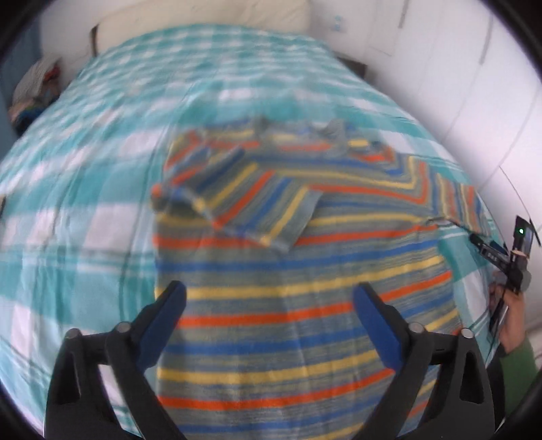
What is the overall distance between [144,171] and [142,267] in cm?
14.9

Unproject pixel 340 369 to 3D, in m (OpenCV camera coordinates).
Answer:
(0.064, 0.129, 0.144)

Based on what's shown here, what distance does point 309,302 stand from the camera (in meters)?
0.180

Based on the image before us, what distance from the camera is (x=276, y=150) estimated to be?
0.969 ft

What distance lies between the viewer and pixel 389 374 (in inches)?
5.43

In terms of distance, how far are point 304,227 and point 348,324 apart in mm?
112

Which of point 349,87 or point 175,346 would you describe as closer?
point 175,346

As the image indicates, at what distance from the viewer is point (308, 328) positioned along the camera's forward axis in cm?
16.6

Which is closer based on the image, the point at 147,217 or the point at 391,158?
the point at 147,217

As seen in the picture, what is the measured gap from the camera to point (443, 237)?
0.237 metres

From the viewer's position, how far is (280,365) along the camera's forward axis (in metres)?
0.147

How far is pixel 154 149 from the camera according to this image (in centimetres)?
28.3

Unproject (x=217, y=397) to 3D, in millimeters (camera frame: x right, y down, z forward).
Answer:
(-42, 145, 126)

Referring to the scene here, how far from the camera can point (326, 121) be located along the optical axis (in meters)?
0.357

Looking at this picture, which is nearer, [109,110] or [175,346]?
[175,346]

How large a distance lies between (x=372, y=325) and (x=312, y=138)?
299 millimetres

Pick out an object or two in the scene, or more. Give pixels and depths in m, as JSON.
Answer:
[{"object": "striped knit sweater", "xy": [288, 270], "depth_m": 0.198}]

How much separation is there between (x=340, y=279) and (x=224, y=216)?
13.9cm
